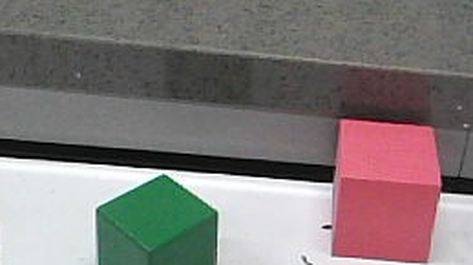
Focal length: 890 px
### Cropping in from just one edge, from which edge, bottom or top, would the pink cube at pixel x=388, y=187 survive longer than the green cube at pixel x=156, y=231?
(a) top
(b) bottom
(b) bottom

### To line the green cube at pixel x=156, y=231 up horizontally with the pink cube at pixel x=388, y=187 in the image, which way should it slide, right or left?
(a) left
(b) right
(b) right

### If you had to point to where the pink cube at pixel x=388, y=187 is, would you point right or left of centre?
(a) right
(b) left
(a) right

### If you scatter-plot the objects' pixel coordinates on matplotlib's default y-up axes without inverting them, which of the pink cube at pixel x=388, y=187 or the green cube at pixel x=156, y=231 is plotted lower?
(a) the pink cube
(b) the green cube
(a) the pink cube

